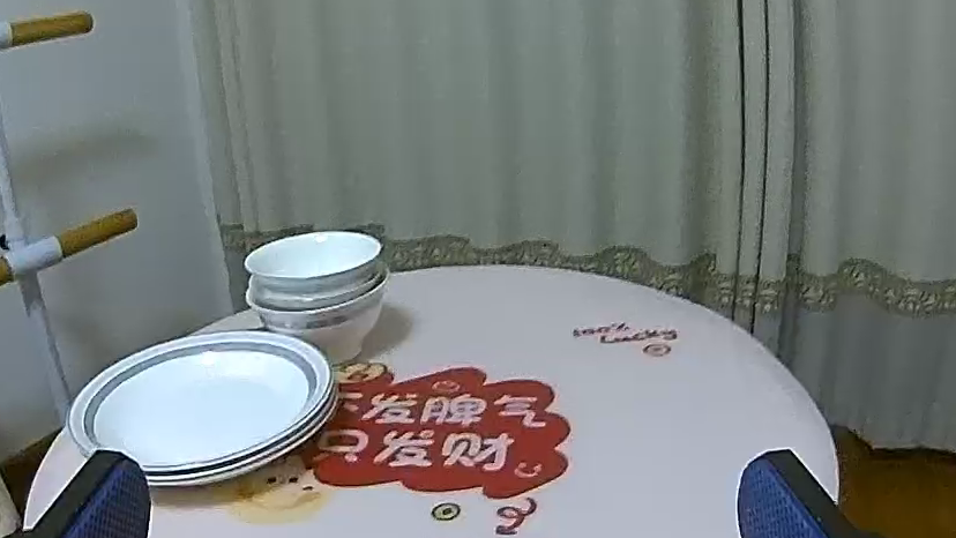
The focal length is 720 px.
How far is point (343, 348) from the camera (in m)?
0.578
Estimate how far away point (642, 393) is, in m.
0.498
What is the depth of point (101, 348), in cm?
175.3
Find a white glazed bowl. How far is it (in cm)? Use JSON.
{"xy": [348, 269], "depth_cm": 55.5}
